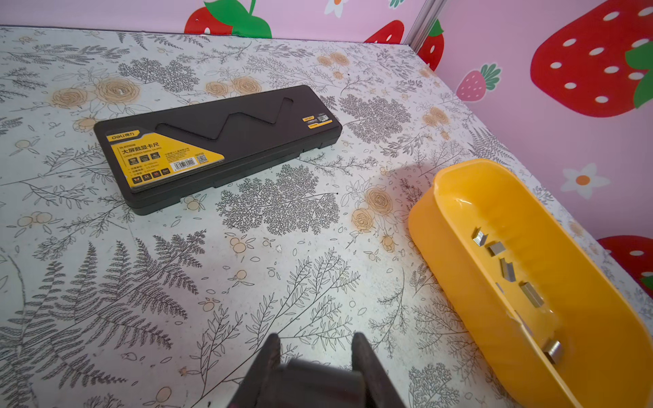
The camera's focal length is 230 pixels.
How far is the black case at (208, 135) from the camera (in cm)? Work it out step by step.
Physical span ≈ 24.3 cm
Endpoints: (112, 172), (316, 95)
Span in pixels = √((316 - 112)² + (172 - 95)²) = 218 px
Depth = focal length · physical span / span in pixels = 230 · 24.3 / 218 = 25.6 cm
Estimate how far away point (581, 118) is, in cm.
41.9
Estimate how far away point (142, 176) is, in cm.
19.4
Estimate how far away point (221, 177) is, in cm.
22.8
